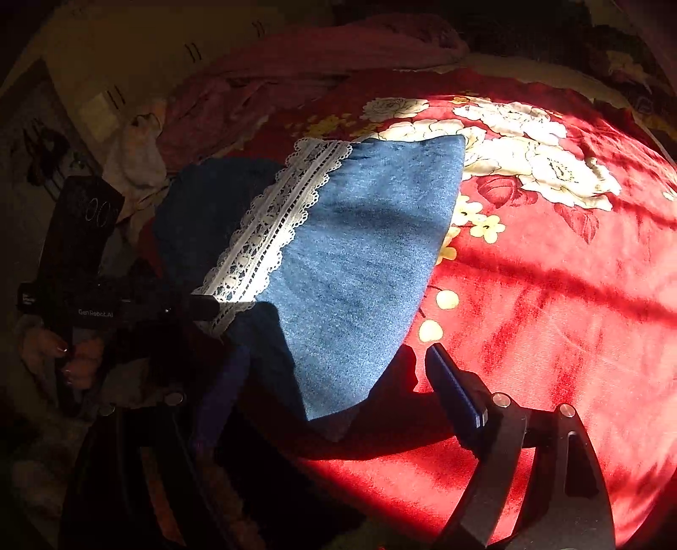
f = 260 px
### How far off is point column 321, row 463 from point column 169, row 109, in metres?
Just about 0.915 metres.

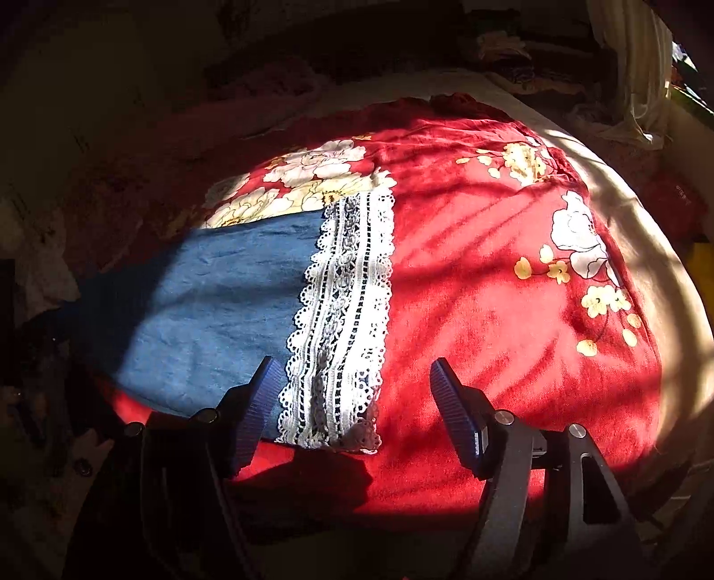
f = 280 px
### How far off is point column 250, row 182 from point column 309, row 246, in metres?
Just about 0.287 metres.

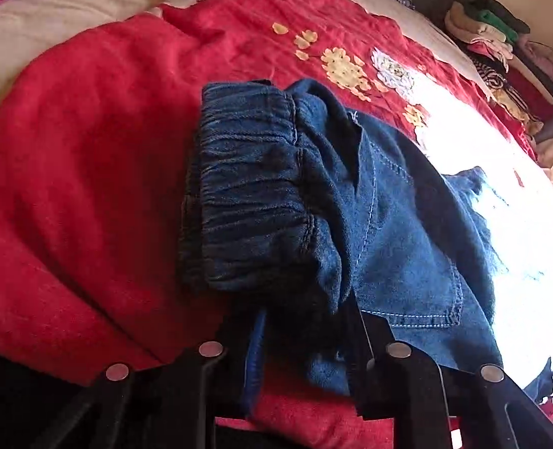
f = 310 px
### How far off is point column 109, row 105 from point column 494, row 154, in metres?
Just about 0.523 metres.

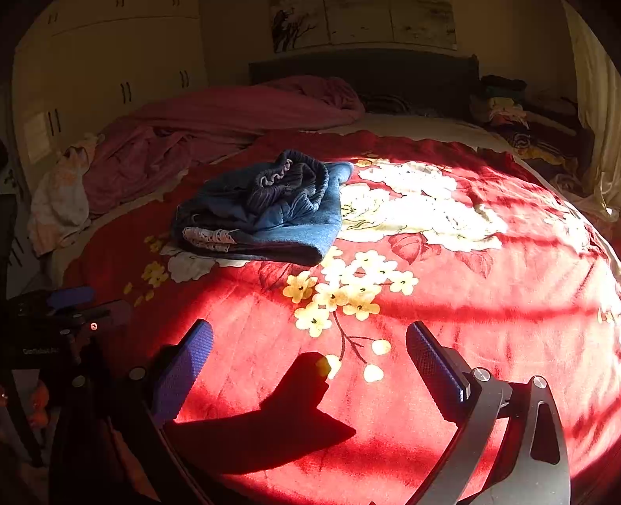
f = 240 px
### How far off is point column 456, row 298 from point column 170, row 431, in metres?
Just about 0.243 metres.

